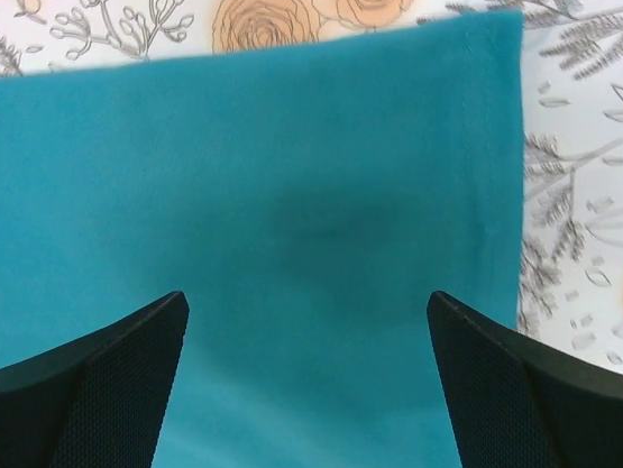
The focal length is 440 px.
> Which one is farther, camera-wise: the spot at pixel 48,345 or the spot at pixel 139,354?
The spot at pixel 48,345
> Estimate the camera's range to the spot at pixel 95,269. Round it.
About 19 centimetres
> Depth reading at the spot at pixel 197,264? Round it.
About 18 centimetres
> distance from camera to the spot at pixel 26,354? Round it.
About 21 centimetres
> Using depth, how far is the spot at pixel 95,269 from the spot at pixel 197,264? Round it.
About 5 centimetres
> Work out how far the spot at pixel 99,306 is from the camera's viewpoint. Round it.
About 20 centimetres
